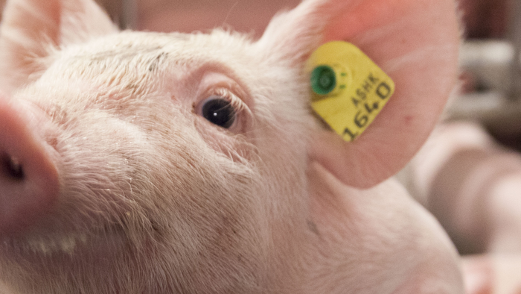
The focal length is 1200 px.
The yellow ear tag located at x=346, y=87 — depth? Give it in m. Leave out the unit.
Answer:
0.413
Compute the norm of the vector from point x=11, y=254 to the yellow ear tag located at x=346, y=87. Give it in m. Leave out the unit.
Answer:
0.143
Is the separation between point x=11, y=254 and the camera under 0.42 m?
Answer:
yes
